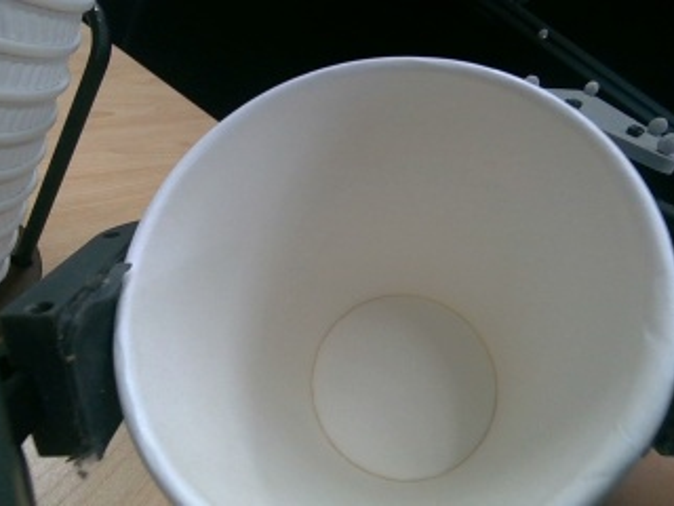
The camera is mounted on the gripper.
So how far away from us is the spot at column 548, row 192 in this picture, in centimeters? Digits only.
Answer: 8.3
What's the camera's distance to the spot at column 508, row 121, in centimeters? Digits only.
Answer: 8.2
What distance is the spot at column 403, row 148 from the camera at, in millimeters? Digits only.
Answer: 91
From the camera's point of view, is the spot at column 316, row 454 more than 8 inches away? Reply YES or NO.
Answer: NO
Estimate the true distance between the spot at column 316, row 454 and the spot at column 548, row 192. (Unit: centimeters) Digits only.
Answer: 6.9
